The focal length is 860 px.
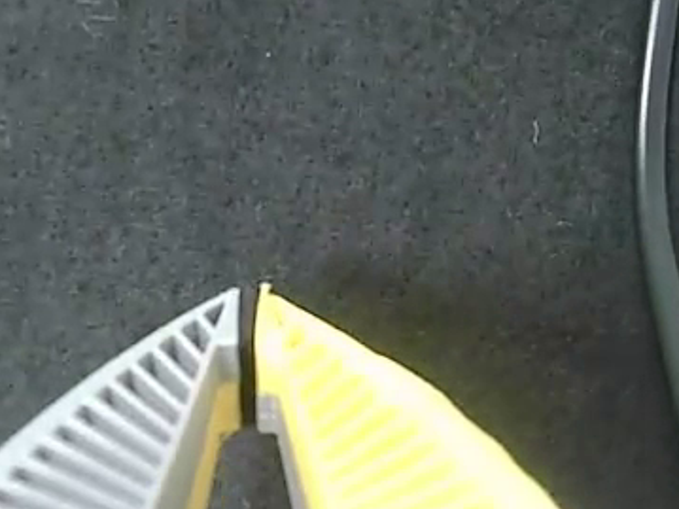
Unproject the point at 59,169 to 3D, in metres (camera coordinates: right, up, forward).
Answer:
(-0.048, 0.014, 0.143)

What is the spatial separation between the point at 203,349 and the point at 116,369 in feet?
0.046

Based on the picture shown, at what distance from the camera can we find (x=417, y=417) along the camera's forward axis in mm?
98

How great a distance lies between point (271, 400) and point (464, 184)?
53 mm

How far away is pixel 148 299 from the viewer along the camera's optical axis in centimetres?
14.2

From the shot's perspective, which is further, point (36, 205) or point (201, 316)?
point (36, 205)

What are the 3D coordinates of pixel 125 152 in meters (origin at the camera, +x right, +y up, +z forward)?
(-0.036, 0.017, 0.144)

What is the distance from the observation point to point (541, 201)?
143 mm

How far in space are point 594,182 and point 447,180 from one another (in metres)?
0.024

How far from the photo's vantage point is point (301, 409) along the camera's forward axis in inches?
4.06

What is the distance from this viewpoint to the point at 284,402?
0.352 ft

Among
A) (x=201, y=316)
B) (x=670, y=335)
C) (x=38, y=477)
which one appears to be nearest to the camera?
(x=38, y=477)

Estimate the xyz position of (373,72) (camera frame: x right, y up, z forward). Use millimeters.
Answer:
(6, 31, 144)

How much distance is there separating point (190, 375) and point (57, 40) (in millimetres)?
69

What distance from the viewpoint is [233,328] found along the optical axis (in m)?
0.120

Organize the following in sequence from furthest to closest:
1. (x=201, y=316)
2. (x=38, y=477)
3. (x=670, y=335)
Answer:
(x=670, y=335)
(x=201, y=316)
(x=38, y=477)

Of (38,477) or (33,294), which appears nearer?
(38,477)

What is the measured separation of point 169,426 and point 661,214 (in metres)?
0.088

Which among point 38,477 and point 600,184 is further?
point 600,184

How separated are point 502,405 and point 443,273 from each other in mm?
23

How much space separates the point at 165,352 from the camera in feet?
0.375

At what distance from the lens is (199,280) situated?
0.142 meters

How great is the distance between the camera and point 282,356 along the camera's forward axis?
112 mm
